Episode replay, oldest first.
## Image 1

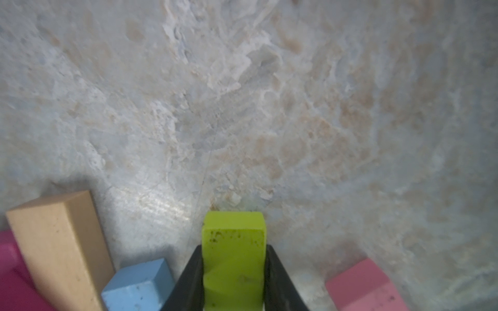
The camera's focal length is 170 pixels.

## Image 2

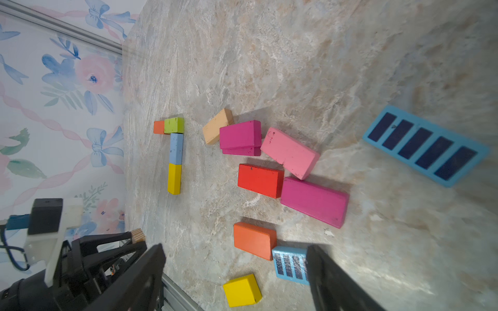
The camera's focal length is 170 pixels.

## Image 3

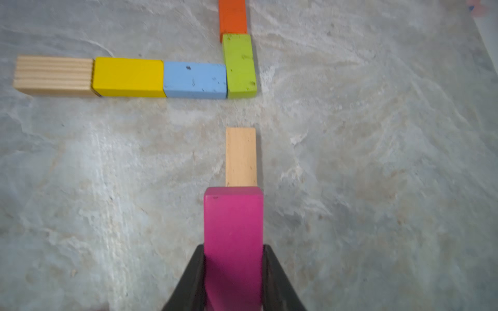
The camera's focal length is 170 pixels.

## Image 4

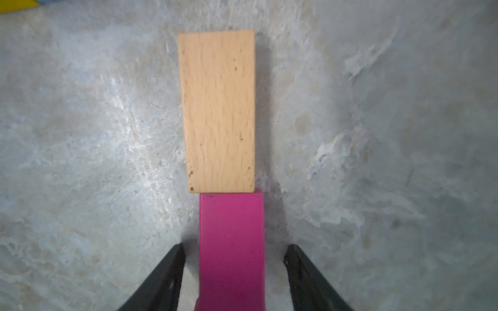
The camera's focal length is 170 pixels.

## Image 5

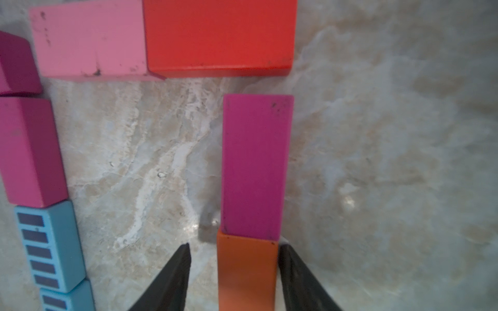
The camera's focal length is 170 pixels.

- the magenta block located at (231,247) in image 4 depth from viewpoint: 8 centimetres.
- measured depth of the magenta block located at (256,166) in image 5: 8 centimetres.
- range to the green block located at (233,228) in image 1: 8 centimetres.
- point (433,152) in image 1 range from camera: 9 centimetres.
